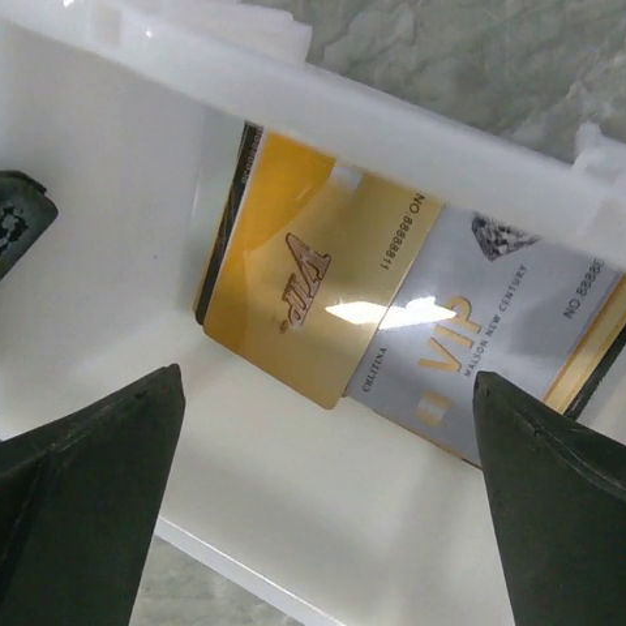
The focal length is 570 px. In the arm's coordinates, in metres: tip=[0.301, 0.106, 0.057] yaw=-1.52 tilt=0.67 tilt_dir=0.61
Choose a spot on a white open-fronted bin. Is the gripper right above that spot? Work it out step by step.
White open-fronted bin: pixel (322, 507)
Going straight down, the gripper lands at: (370, 339)
Gap right in the image ≈ -0.002 m
Gap up in the image ≈ -0.042 m
Image right, in the arm's axes = (cos(yaw), sin(yaw)) = (cos(-1.52), sin(-1.52)) = (0.051, -0.999)
Image up, in the arm's axes = (-sin(yaw), cos(yaw)) = (0.999, 0.051)
Move = gap right × image right + gap up × image up = -0.002 × (0.051, -0.999) + (-0.042) × (0.999, 0.051) = (-0.042, 0.000) m
New position = tip + move = (0.301, 0.106) + (-0.042, 0.000) = (0.259, 0.106) m
Length of the move = √((-0.042)² + 0.000²) = 0.042 m
Lined up (within 0.02 m)? 0.042 ≥ 0.02, so no
